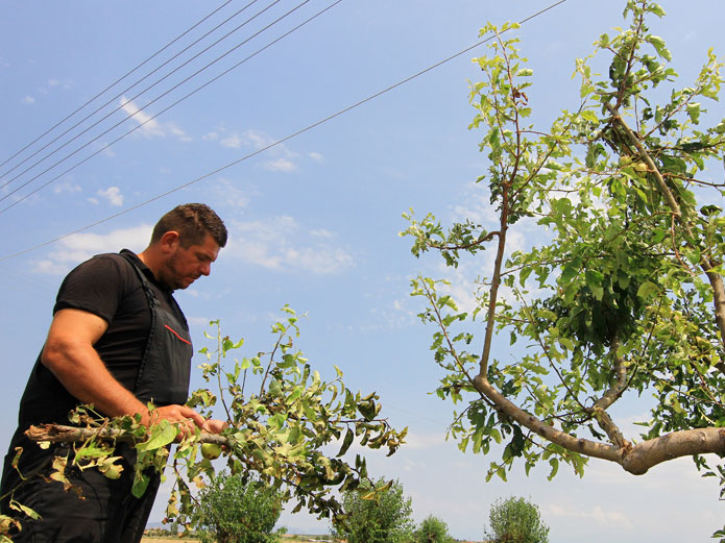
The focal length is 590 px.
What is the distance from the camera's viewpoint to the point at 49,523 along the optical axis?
6.99 ft

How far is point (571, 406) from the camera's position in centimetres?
383

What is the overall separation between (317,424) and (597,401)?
7.35ft

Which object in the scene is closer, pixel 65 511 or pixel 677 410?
pixel 65 511

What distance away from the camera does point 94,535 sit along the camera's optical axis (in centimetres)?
224

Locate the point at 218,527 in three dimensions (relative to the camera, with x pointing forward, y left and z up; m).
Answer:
(38.12, 9.12, -16.32)

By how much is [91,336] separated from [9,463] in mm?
609

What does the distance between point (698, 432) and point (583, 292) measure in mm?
1190

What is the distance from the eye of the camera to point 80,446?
203 centimetres

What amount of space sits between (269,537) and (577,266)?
42.2m

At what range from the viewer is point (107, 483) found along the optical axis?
2.34 meters

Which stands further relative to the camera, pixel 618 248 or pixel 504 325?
pixel 504 325

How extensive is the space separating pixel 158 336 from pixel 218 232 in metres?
0.60

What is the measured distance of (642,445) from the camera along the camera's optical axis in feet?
10.4

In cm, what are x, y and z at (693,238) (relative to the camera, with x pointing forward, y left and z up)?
(346, -196, 20)

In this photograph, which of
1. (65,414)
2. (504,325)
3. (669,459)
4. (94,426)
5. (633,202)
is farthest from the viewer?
(504,325)

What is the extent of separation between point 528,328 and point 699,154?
167cm

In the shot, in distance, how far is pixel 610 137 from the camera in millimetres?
4114

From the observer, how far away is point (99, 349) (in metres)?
2.49

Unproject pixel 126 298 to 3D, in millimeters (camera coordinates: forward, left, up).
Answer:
(2597, 1014, -117)

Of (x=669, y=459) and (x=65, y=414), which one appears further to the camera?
(x=669, y=459)

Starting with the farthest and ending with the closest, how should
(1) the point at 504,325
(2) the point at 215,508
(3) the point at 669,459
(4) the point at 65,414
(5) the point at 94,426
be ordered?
(2) the point at 215,508 → (1) the point at 504,325 → (3) the point at 669,459 → (4) the point at 65,414 → (5) the point at 94,426

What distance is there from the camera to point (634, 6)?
3.80 meters
